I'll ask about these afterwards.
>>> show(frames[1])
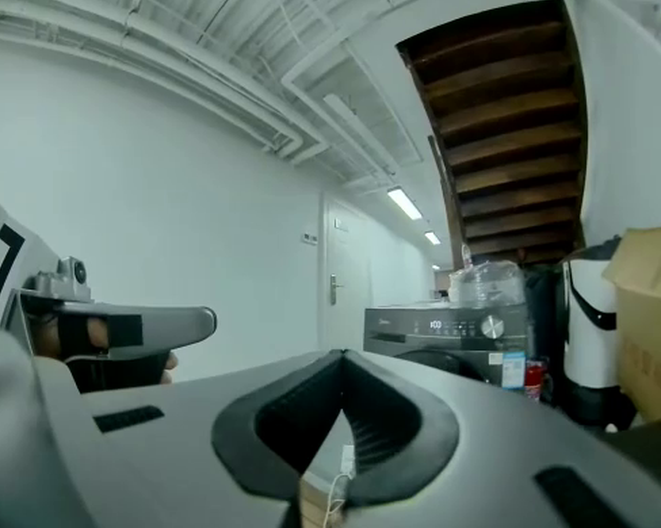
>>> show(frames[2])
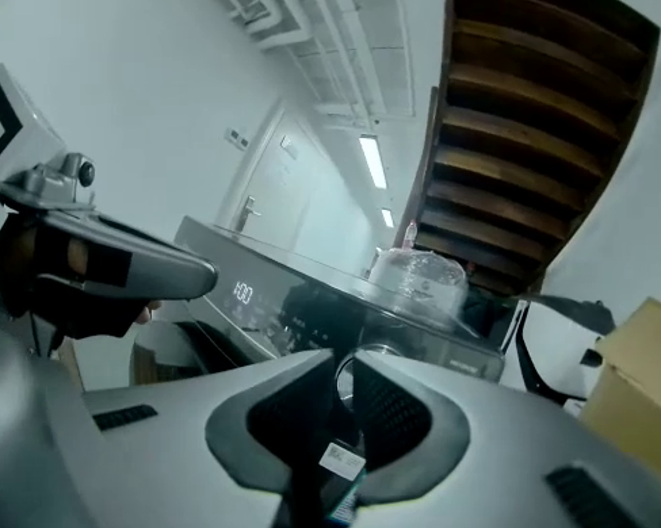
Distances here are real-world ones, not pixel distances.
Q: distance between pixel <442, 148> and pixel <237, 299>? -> 1.514 m
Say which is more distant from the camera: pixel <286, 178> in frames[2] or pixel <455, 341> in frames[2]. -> pixel <286, 178> in frames[2]
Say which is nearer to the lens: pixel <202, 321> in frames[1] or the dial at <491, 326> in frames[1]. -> pixel <202, 321> in frames[1]
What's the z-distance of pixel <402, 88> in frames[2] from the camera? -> 1.383 m
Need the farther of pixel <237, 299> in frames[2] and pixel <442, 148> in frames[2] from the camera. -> pixel <442, 148> in frames[2]
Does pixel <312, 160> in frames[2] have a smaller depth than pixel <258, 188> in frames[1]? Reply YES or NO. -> NO
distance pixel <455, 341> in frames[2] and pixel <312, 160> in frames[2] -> 2.386 m
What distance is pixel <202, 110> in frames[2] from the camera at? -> 0.997 m
